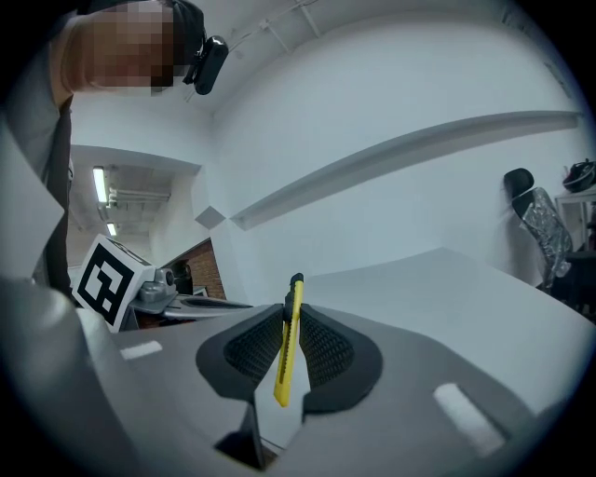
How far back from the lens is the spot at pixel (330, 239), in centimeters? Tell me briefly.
The camera is separated from the spot at pixel (330, 239) by 103.2 centimeters.
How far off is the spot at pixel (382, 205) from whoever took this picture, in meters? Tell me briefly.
In camera coordinates, the spot at pixel (382, 205) has a depth of 0.842 meters.
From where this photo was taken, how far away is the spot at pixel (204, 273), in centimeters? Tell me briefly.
The spot at pixel (204, 273) is at a depth of 204.9 centimeters.
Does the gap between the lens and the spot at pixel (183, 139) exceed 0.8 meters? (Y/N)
Y.
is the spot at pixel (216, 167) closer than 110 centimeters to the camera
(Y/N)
N.
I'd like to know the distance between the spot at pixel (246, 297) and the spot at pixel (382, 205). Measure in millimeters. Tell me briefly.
Between the spot at pixel (246, 297) and the spot at pixel (382, 205), the distance is 1406 millimeters.
